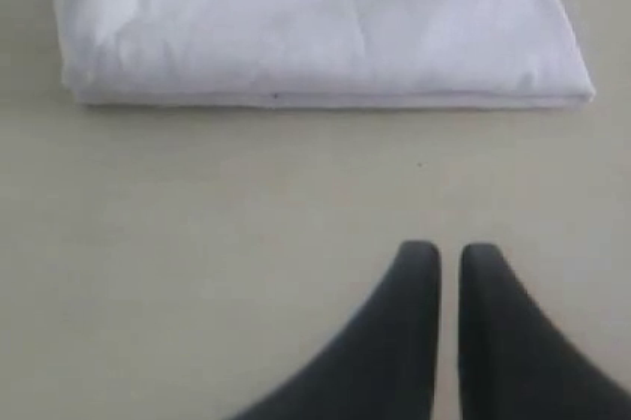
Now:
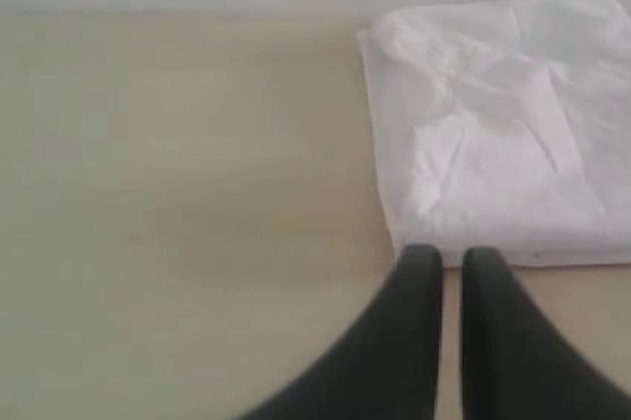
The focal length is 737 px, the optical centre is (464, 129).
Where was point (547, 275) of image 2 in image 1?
[287, 117]
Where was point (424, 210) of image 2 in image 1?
[106, 34]
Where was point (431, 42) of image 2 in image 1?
out of view
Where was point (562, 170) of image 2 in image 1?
out of view
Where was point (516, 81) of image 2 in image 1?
out of view
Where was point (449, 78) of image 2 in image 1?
out of view
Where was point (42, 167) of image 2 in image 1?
out of view
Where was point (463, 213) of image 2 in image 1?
[167, 41]
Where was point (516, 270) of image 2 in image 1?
[245, 110]
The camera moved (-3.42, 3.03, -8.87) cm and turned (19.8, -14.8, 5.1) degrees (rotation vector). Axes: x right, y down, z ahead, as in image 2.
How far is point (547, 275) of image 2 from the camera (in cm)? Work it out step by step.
Match in image 1: (287, 117)
Lens distortion: small
With the camera's turn undone = (287, 117) rotated by (-19.8, 14.8, -5.1) degrees = (489, 387)
Shift in y = 387 - 275 = 112 px
Pixels from centre = 387 - 129 = 258 px
Depth = (focal length · move down - pixels from centre · move ahead) / shift = (737 · 3.03 - 258 · (-8.87)) / 112 = (2233.11 - (-2288.46)) / 112 = 4521.57 / 112 = 40.4 cm
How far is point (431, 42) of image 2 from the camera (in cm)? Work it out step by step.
Match in image 1: out of view, so can't triangulate
Depth ≈ 57.4 cm
